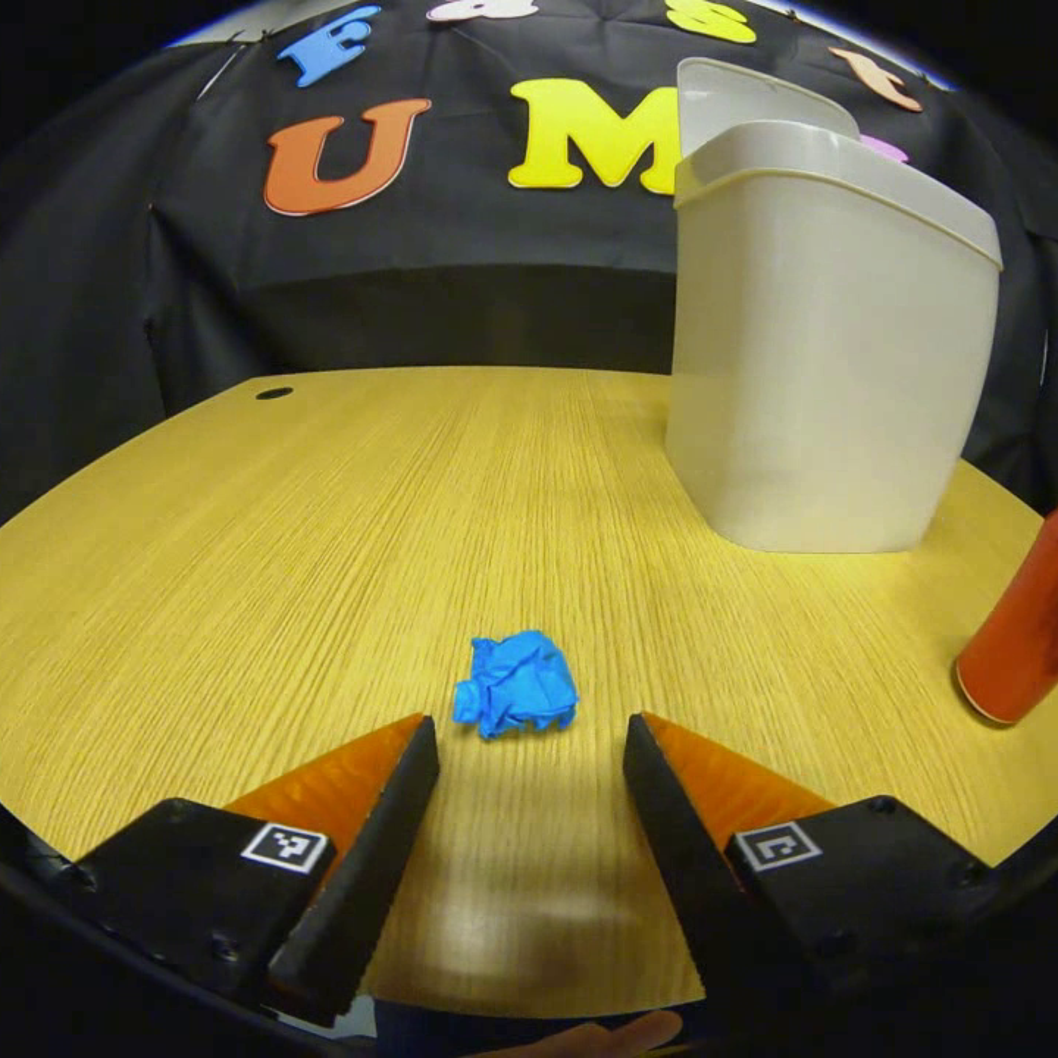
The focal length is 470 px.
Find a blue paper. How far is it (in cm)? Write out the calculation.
Location: (519, 688)
Opposite edges: (456, 692), (571, 675)
Size in pixels = √((571 − 456)² + (692 − 675)²) = 116 px
True size ≈ 3.7 cm
Distance from the camera = focal length × true size / size in pixels = 470 × 3.7 / 116 = 15.0 cm
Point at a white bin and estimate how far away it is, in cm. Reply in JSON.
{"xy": [839, 252], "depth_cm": 13.5}
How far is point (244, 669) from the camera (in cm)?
15.2
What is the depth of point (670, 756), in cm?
11.2
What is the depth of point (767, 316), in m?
0.17
